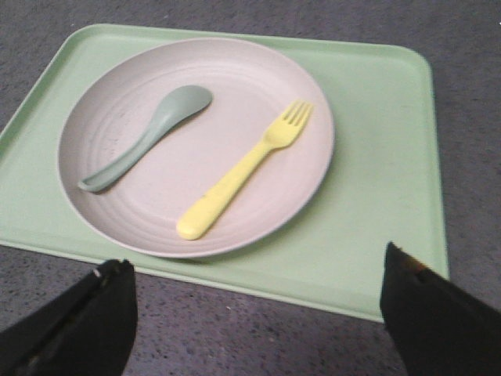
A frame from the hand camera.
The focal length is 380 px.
Of two statements, 'the tray located at (375, 157) is left of the centre' and 'the tray located at (375, 157) is right of the centre', which is true, the second or the first?
Answer: the second
Should a centred tool travel towards or away from the right side of the frame to grab the tray located at (375, 157)?
Answer: towards
